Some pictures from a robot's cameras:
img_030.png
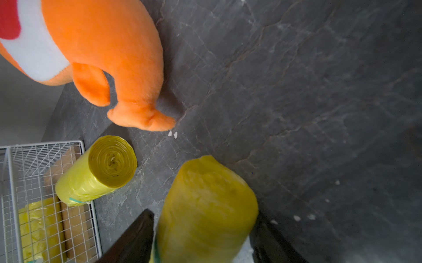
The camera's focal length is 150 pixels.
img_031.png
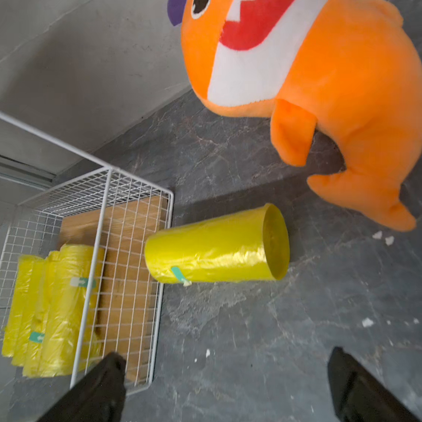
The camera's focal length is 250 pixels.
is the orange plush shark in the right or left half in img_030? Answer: Left
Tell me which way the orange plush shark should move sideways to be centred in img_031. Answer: Left
